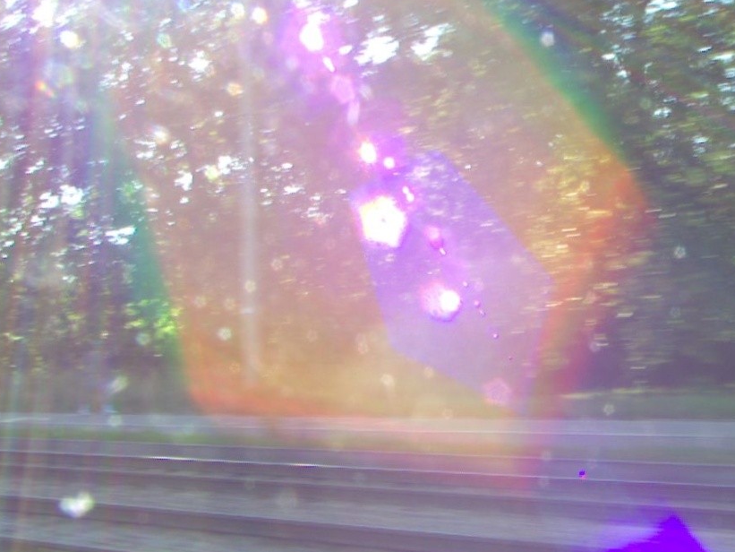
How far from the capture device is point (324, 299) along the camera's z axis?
3288 centimetres

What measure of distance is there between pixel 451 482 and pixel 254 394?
37.8 ft

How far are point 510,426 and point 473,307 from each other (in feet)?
37.8

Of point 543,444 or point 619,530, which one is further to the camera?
point 543,444

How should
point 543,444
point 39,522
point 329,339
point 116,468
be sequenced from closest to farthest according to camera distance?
point 39,522 → point 543,444 → point 116,468 → point 329,339

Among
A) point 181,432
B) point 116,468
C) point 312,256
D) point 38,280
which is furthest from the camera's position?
point 38,280

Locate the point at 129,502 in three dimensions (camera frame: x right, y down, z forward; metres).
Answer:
(-2.48, 2.32, 9.65)

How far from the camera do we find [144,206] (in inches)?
1292

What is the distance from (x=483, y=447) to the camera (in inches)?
436

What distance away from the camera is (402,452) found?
11.5 metres

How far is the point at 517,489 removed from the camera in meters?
9.39

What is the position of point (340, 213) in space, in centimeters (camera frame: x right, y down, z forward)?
(-79, -194, 2991)

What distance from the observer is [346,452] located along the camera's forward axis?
11.8 m

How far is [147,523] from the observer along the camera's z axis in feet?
27.2

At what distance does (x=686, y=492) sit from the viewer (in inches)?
325

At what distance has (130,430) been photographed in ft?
56.9

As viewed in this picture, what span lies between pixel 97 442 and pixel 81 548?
7715 millimetres

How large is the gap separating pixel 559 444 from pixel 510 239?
1330cm

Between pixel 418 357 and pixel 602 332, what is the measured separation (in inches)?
517

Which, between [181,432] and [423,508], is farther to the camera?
[181,432]

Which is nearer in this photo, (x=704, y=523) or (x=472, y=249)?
(x=704, y=523)

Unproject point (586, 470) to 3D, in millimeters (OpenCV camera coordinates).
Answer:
(2517, 2144, 9728)

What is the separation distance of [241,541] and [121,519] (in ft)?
5.73
